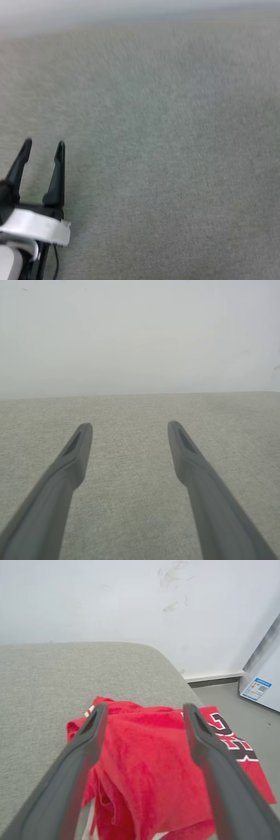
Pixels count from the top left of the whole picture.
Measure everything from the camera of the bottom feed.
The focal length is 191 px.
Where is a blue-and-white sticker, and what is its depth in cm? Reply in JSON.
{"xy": [257, 689], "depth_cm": 93.1}
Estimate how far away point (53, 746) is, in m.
0.21
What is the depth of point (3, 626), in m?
0.45
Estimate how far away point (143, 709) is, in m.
0.26
